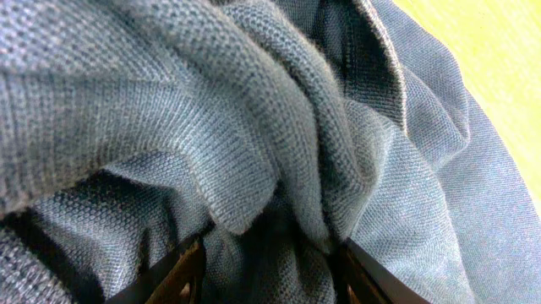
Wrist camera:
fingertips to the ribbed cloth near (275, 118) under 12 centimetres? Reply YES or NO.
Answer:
YES
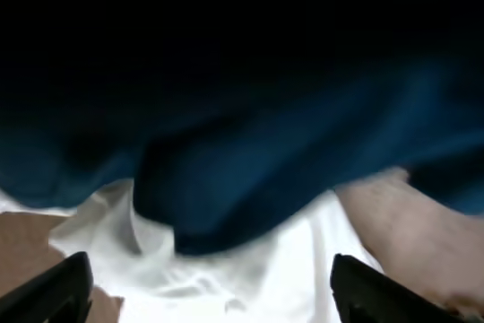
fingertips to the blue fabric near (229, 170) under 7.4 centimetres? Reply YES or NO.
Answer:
YES
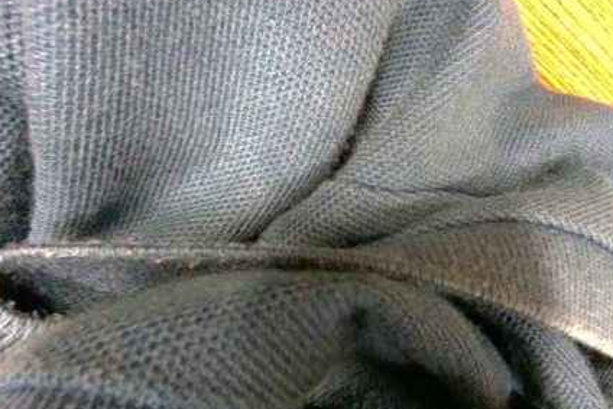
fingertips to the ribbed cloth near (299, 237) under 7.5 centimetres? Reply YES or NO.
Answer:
YES
